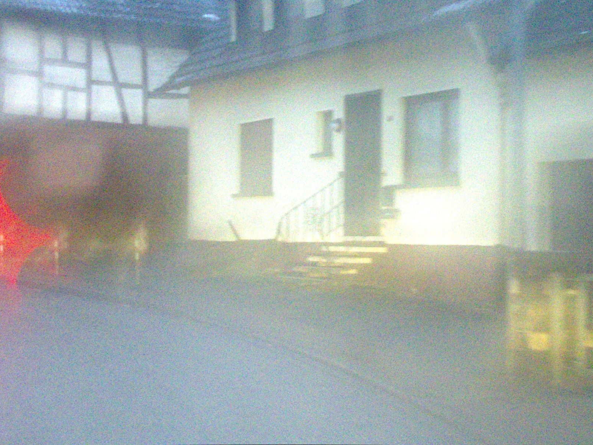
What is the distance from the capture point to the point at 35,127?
2578 cm

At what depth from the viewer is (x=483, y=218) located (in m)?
17.5

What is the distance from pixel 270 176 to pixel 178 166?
4.27 meters

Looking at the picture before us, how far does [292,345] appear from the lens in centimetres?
1282

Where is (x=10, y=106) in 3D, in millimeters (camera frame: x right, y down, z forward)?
(-5831, -2340, 25767)

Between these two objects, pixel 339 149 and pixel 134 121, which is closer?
pixel 339 149

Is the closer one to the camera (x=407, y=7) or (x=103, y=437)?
(x=103, y=437)

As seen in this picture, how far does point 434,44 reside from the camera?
61.0 ft

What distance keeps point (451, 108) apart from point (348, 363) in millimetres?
8277

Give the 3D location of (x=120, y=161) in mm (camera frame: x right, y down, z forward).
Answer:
(-3713, -1277, 26726)

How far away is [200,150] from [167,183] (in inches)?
40.7

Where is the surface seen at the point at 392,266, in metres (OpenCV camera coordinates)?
(1.46, 0.65, 19.30)

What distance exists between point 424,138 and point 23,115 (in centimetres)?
991

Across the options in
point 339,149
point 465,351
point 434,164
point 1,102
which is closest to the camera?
point 465,351

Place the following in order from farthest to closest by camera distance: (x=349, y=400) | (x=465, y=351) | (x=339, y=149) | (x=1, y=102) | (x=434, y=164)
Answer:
(x=1, y=102) → (x=339, y=149) → (x=434, y=164) → (x=465, y=351) → (x=349, y=400)

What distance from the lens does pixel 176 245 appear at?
2750 centimetres

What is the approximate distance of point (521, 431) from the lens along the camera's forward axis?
812cm

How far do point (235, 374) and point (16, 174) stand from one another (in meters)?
15.7

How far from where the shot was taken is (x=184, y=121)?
27.8 meters

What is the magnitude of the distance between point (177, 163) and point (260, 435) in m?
19.5

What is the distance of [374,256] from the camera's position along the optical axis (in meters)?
19.5

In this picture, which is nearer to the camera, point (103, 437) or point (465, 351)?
point (103, 437)

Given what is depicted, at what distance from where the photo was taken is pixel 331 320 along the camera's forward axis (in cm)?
1550
